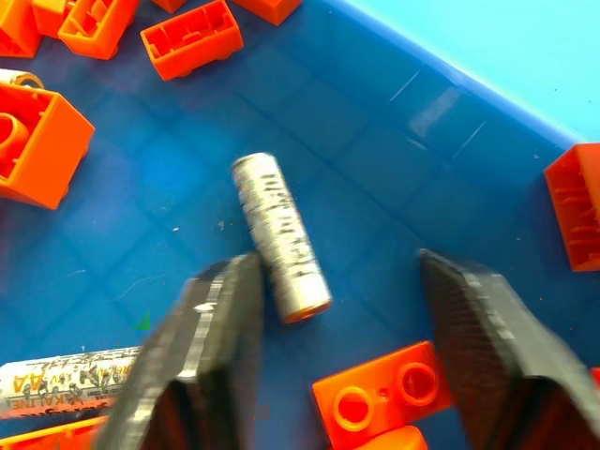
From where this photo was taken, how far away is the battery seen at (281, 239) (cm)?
9.7 cm
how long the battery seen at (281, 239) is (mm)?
47 mm
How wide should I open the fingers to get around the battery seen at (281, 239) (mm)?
14 mm
